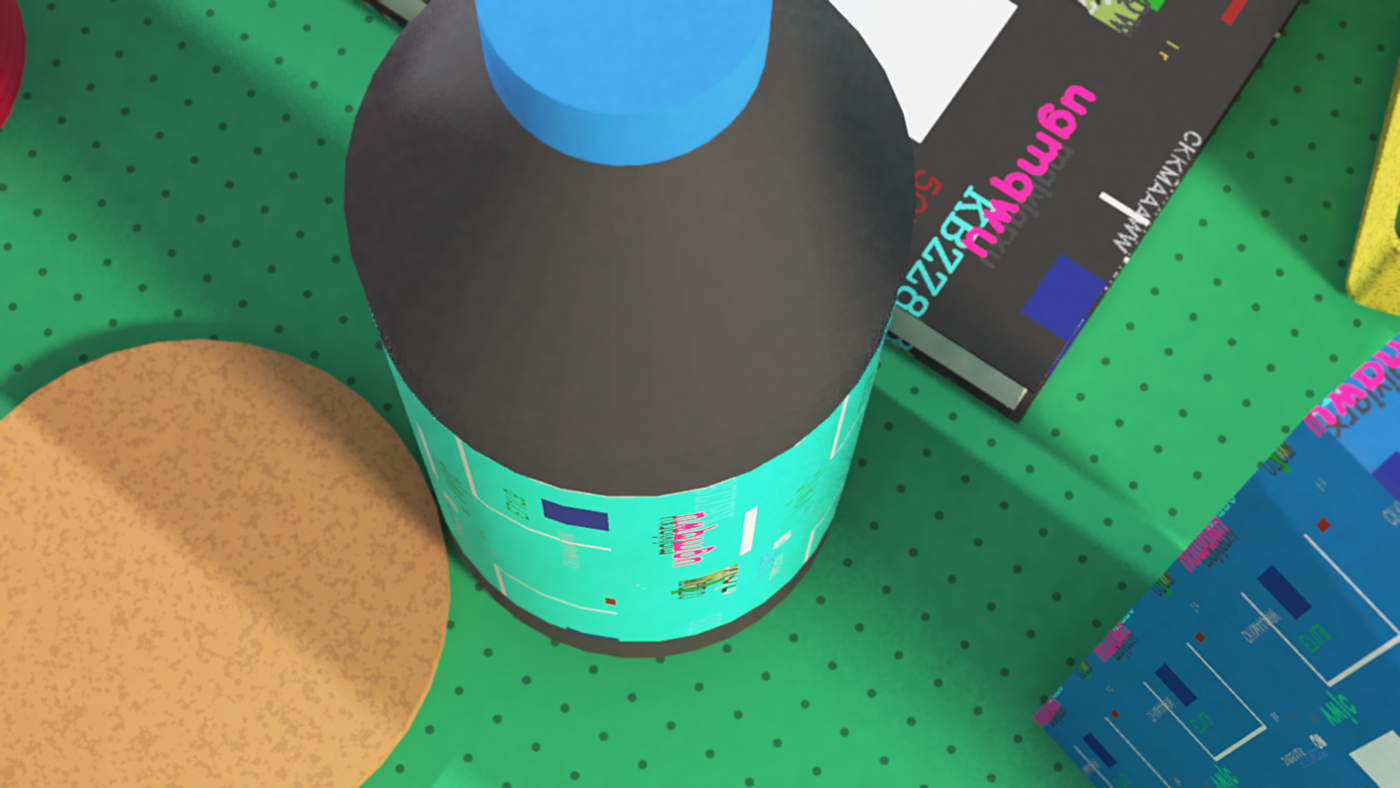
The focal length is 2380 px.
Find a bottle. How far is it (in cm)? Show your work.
Pixel: (633, 294)
Edges: (377, 329), (887, 329)
Apparent span = 887 − 377 = 510 px
Physical span ≈ 6.1 cm
Distance from the camera = focal length × physical span ÷ apparent span = 2380 × 6.1 ÷ 510 = 28.5 cm
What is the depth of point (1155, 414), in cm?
41.2
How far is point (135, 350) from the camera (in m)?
0.408
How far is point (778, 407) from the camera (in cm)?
27.9
